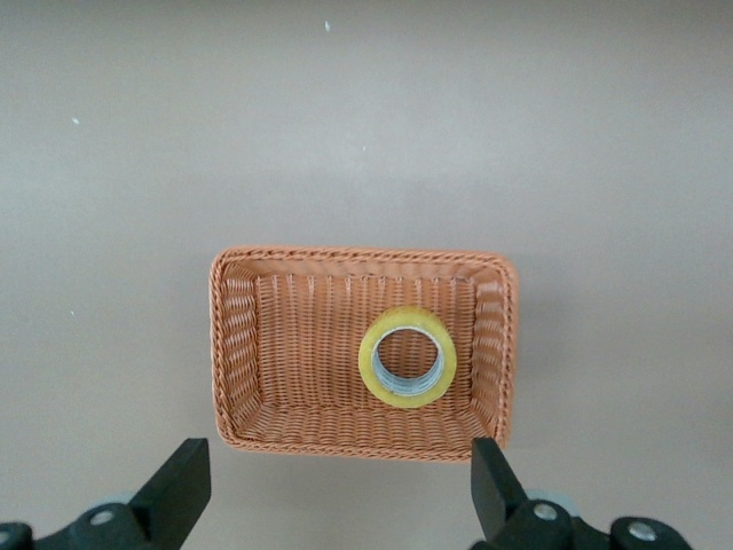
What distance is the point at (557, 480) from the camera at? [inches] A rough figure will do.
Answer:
23 inches
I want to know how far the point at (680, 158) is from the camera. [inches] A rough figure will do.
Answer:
20 inches
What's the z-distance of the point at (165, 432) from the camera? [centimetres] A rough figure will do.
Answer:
60 centimetres
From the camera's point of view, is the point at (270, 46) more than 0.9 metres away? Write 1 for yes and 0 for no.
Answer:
0
